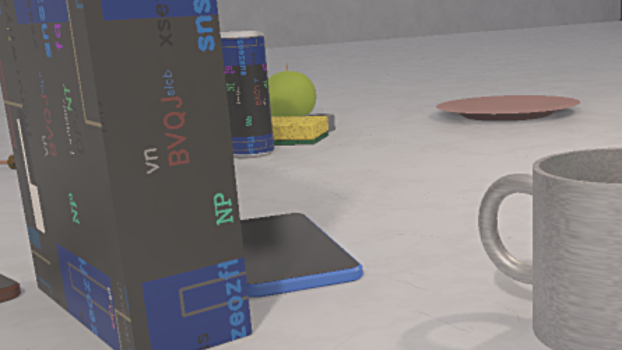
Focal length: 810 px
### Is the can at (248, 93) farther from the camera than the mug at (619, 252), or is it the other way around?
the can

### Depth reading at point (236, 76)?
0.885 m

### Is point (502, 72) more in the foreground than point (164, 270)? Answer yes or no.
no

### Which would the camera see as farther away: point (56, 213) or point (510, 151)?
point (510, 151)

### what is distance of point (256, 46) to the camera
0.886 m

